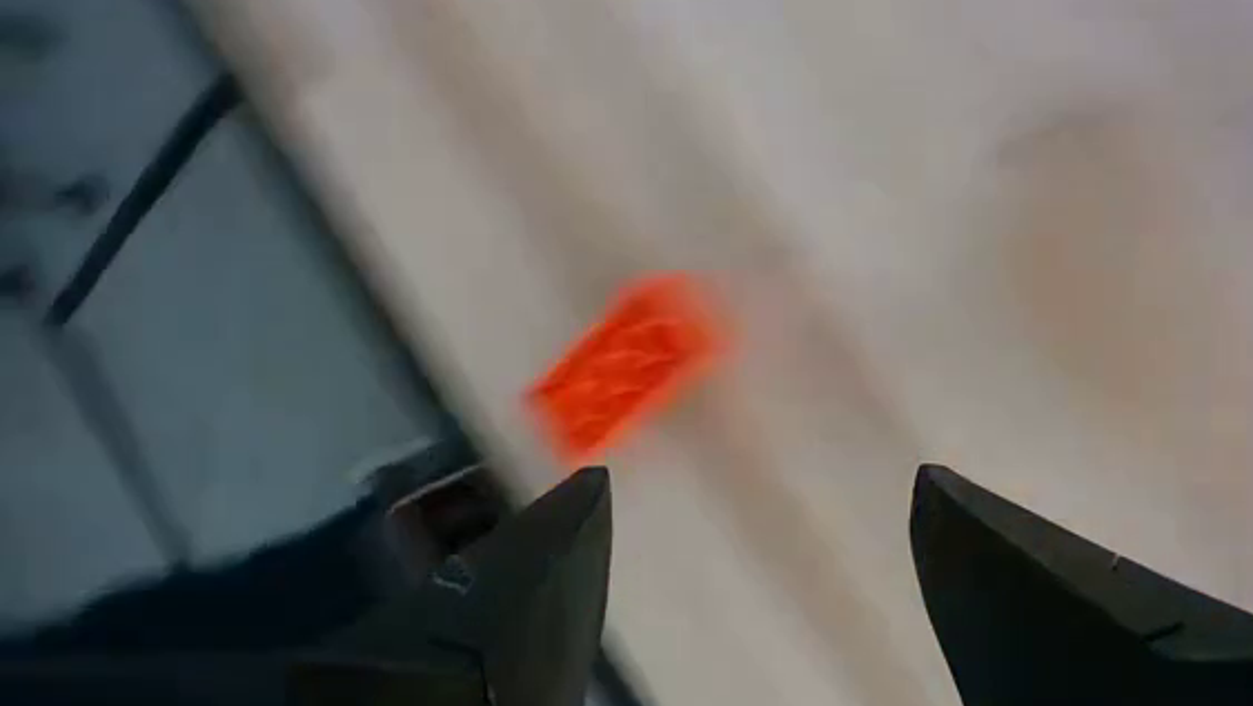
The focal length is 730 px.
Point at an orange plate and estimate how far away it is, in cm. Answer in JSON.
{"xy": [646, 350], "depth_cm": 22.3}
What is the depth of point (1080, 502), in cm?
20.3
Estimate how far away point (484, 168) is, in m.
0.258
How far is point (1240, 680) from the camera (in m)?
0.051
